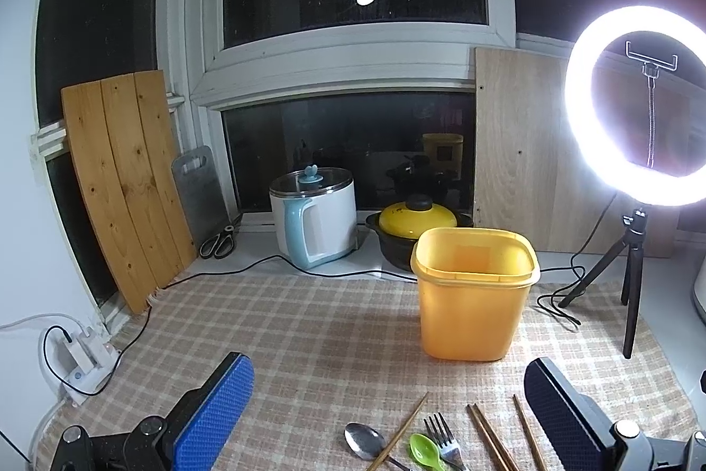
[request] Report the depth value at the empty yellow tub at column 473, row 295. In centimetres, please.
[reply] 33.6 centimetres from the camera.
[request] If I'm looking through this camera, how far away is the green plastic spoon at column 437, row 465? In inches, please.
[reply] The green plastic spoon at column 437, row 465 sits about 10.9 inches away.
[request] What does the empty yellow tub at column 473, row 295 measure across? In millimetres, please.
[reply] My estimate is 122 millimetres.
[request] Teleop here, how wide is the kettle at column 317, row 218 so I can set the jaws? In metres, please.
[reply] It measures about 0.163 metres.
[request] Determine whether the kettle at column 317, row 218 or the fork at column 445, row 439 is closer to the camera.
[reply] The fork.
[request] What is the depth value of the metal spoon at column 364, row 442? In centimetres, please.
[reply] Roughly 30.2 centimetres from the viewpoint.
